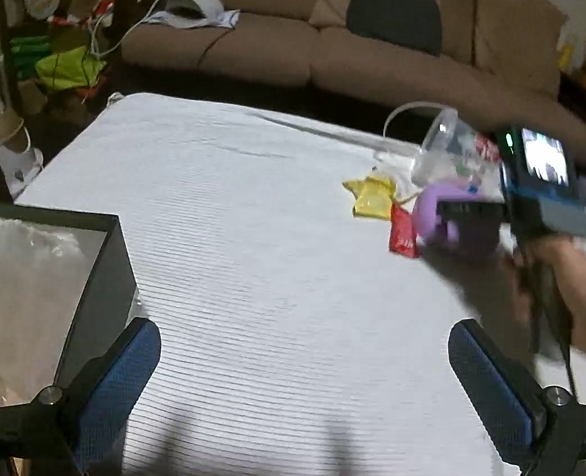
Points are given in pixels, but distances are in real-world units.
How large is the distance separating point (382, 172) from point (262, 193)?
0.17 metres

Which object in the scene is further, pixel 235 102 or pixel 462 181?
pixel 235 102

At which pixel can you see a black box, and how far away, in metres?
[103, 266], 0.173 metres

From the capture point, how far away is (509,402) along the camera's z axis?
6.7 cm

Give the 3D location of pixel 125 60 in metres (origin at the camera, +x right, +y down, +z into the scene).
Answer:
(-0.542, -0.560, 0.914)

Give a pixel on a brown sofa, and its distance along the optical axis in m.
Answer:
[362,60], 0.921 m

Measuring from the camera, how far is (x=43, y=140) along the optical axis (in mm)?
1058

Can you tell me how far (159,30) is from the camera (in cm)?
87.2

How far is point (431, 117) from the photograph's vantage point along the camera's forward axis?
951 mm

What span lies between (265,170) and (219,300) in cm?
20.1

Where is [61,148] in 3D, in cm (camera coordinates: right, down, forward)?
(-85.7, -31.9, 104.4)

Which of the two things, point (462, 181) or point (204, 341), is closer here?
point (204, 341)

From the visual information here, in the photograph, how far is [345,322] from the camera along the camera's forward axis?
30.0cm

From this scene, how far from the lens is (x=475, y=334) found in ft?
0.31

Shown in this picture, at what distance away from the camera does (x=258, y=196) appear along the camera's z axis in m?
0.40

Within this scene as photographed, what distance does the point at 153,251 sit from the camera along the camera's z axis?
0.32 meters

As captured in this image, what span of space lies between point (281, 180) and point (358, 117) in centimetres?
66.4

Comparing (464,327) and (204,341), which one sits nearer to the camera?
(464,327)

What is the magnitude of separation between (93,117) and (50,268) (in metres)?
1.25
